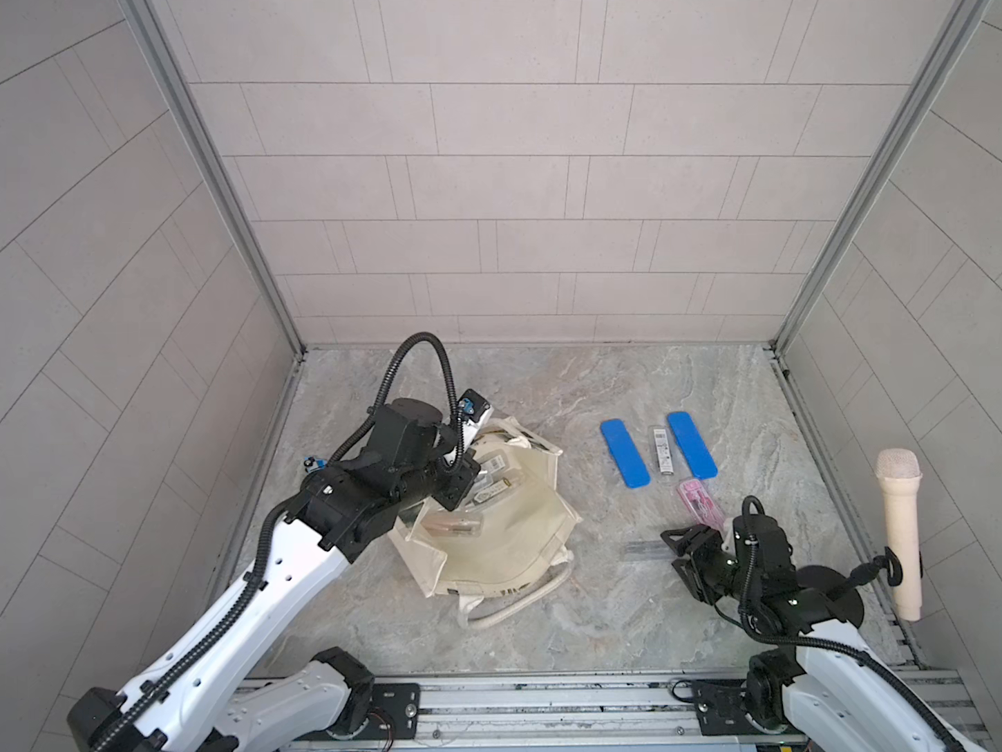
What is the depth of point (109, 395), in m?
0.699
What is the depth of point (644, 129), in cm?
87.4
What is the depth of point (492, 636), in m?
0.802
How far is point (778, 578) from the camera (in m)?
0.648
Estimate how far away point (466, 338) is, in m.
1.239
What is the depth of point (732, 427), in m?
1.064
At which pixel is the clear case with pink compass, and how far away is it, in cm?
(438, 524), 88.2 cm
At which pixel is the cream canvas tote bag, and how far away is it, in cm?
(505, 550), 83.2 cm
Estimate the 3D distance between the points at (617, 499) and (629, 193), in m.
0.579
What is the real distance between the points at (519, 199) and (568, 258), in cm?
16.8
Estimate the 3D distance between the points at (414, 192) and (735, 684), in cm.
97.7
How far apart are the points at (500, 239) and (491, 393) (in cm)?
32.8
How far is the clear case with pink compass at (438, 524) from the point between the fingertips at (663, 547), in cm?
38.4
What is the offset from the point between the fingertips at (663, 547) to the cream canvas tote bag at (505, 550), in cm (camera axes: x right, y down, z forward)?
-26.4, 0.0, -1.9
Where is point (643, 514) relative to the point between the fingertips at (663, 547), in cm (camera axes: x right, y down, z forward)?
-1.3, -3.2, 8.8
